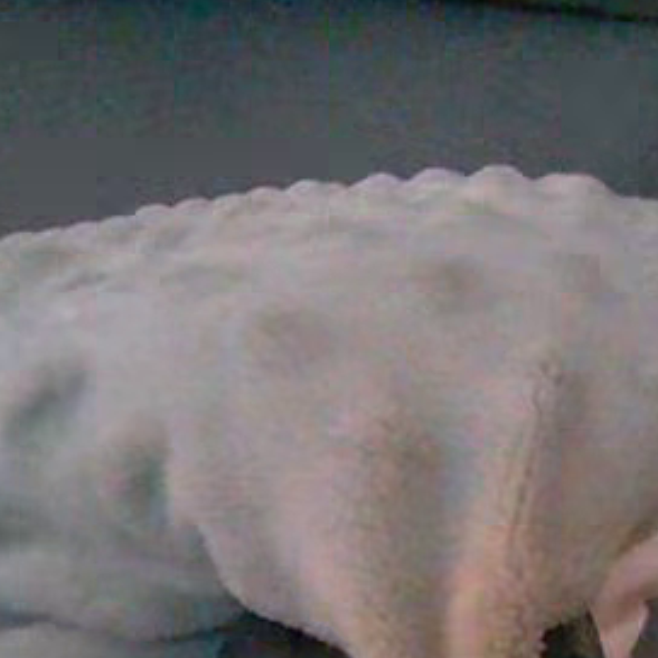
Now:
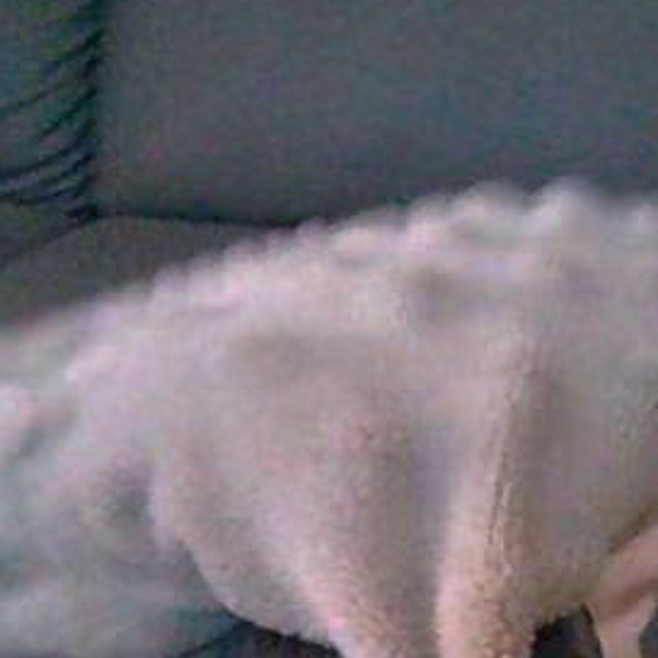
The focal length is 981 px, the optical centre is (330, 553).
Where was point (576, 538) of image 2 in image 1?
moved
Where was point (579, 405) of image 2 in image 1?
moved
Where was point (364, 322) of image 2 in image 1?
moved
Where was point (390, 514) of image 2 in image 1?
moved
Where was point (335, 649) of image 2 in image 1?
moved
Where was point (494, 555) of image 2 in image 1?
moved
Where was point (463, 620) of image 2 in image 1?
moved
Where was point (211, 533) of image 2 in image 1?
moved
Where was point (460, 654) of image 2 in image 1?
moved
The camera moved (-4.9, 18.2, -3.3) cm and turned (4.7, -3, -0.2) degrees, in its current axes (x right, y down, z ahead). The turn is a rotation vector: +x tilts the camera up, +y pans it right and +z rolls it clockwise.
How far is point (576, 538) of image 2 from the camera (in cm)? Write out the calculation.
Same point in image 1: it moved, so can't triangulate
Depth by eye ≈ 8.0 cm
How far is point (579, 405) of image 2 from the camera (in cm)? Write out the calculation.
Same point in image 1: it moved, so can't triangulate
Depth by eye ≈ 8.8 cm
